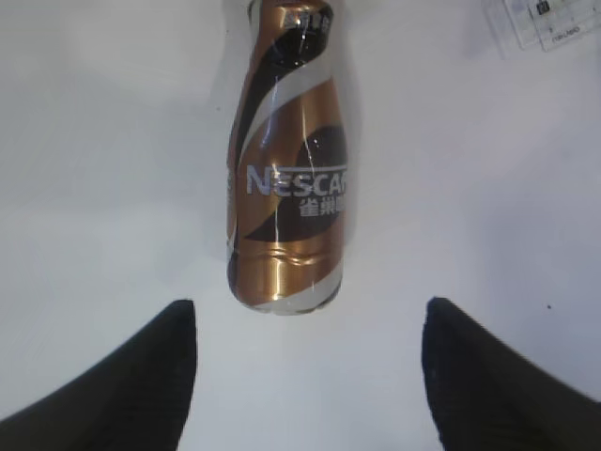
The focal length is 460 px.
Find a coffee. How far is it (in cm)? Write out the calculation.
Location: (288, 169)
Endpoints: (227, 157), (346, 157)
Size in the image = 346 - 227 = 119 px
Real size ~ 5.4 cm
Depth = focal length * real size / size in the image = 460 * 5.4 / 119 = 20.9 cm
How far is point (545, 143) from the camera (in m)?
0.238
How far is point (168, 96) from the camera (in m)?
0.249
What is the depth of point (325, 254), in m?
0.209
